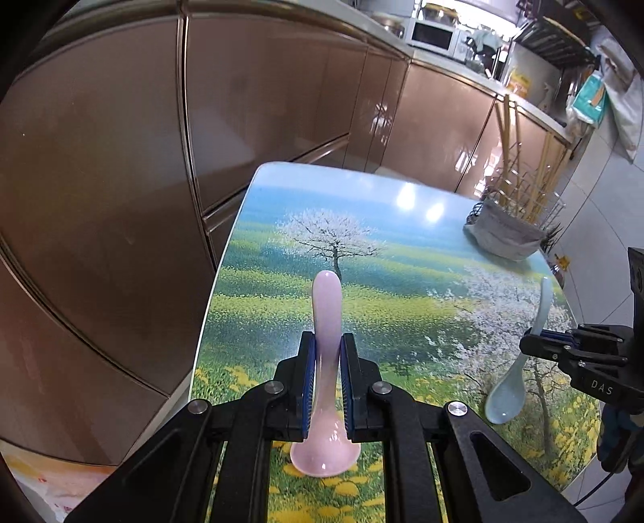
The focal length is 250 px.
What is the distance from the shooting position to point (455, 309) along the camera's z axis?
261 mm

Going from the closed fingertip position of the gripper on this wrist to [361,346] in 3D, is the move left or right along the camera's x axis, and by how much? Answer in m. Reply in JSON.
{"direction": "right", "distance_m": 0.031}

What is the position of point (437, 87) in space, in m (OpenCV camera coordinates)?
(0.530, -0.892, 0.851)

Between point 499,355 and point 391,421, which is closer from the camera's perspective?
point 391,421

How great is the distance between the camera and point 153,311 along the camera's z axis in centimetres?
32.2

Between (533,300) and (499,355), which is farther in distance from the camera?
(533,300)

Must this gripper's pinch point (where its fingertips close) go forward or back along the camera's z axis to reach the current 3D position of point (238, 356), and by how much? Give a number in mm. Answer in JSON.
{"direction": "forward", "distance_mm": 62}

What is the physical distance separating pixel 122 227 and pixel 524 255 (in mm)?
585

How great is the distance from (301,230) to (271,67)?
0.277 metres

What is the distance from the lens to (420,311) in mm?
252

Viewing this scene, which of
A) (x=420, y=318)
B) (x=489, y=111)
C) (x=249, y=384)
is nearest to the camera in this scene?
(x=249, y=384)

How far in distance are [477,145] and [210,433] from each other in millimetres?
1371

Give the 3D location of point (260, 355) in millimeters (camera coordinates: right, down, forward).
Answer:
(-56, 69, 197)

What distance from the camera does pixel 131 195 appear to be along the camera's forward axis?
0.210m

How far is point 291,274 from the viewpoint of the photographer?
0.840 ft

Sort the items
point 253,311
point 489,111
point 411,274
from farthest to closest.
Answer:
point 489,111 > point 411,274 > point 253,311

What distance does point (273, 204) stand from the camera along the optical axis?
327 millimetres

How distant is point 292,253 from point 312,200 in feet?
0.355

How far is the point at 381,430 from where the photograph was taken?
0.064 metres

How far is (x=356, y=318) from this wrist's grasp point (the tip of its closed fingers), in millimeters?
108

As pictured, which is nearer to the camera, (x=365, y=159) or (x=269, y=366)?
(x=269, y=366)

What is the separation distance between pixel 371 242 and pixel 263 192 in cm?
17.2

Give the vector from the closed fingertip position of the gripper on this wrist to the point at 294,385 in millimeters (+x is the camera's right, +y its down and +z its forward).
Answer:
(-11, 4, -50)

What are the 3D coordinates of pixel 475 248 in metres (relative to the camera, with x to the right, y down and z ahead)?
(0.237, -0.040, 0.345)

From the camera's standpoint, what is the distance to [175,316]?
1.253ft

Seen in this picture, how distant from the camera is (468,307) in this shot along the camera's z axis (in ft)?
0.875

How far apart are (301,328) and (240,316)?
58 mm
